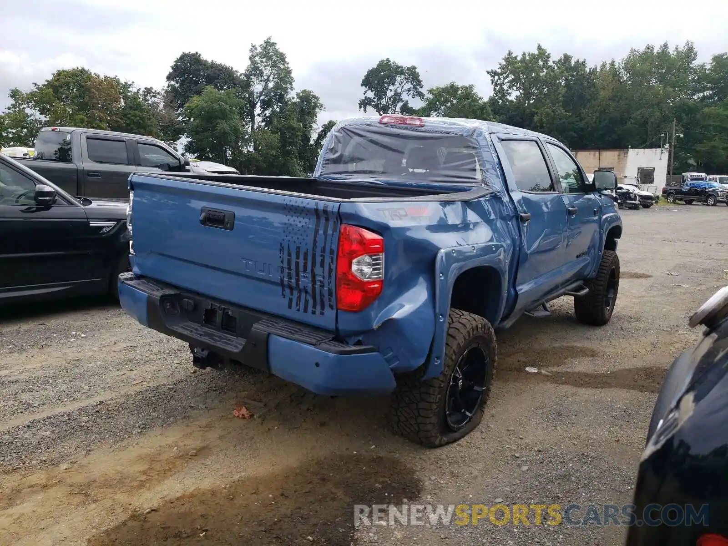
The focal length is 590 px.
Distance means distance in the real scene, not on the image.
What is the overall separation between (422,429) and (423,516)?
0.54 metres

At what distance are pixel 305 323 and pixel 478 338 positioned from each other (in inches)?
42.3

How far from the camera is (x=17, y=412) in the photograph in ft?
12.0

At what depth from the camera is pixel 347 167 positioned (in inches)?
185

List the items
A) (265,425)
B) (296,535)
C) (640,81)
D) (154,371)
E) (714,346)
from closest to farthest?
(714,346) → (296,535) → (265,425) → (154,371) → (640,81)

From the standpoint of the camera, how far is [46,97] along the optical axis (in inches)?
913

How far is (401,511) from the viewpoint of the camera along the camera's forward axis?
2.77 meters

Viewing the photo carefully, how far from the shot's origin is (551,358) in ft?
16.4

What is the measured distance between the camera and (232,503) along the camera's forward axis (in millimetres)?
2775

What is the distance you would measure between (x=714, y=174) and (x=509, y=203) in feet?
231

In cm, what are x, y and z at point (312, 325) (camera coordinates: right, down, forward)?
(-25, 26, 287)

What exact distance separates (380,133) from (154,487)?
2.97 metres

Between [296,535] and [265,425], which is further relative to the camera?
[265,425]

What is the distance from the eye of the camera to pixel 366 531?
2607mm

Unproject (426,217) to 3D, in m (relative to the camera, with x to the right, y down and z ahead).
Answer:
(0.32, -0.29, 3.00)

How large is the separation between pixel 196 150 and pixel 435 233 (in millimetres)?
30372

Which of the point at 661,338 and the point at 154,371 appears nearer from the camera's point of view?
the point at 154,371

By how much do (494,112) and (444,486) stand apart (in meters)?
75.4

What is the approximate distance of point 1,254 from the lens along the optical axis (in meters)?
5.15

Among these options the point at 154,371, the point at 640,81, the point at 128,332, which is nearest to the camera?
the point at 154,371

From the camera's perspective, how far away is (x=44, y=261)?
544cm

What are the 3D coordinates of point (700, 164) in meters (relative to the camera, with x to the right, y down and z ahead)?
(37.24, -12.08, 64.94)
